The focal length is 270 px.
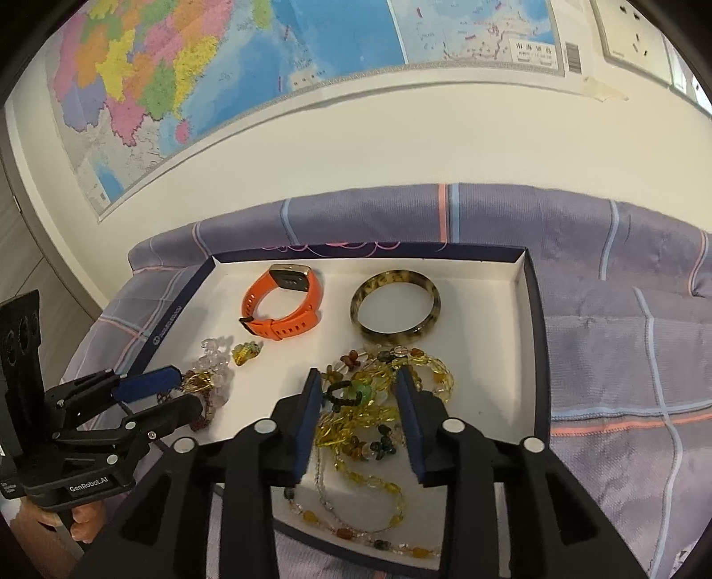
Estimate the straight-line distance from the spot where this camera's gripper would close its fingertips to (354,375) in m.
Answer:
0.025

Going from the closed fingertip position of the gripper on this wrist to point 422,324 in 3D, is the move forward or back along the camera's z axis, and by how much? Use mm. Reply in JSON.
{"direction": "forward", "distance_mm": 34}

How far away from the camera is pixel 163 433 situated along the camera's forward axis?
0.373ft

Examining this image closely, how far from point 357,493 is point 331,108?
11.28 inches

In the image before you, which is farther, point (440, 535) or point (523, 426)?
point (523, 426)

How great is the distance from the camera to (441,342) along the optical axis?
161mm

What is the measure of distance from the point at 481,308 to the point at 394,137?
6.39 inches

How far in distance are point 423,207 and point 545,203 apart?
11.2 centimetres

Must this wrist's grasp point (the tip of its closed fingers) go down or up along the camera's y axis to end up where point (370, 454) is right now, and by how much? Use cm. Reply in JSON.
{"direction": "down", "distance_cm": 3.7}

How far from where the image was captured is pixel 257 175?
272mm

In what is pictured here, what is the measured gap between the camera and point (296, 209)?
270mm

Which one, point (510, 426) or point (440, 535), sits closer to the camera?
point (440, 535)

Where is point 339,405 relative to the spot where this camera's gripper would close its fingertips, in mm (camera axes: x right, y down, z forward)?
(-11, 17, 15)

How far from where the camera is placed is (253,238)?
12.08 inches

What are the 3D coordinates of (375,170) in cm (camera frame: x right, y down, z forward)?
(1.7, -13.0, 23.5)

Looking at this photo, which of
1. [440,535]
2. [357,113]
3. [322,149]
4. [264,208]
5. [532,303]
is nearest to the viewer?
[440,535]

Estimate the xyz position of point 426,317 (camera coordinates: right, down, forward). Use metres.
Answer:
(0.043, 0.006, 0.164)

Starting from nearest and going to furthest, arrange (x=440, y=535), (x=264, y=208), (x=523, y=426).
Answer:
(x=440, y=535)
(x=523, y=426)
(x=264, y=208)

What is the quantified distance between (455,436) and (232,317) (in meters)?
0.213

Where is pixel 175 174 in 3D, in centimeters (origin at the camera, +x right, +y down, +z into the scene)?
(-26.2, -19.3, 29.5)

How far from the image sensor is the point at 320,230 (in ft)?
0.889

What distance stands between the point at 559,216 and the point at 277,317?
25.5 centimetres

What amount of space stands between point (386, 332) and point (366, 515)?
11.2 cm

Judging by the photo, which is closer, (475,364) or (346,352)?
(475,364)

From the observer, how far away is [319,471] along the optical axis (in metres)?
0.126

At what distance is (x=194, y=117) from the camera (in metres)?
0.222

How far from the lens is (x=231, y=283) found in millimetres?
264
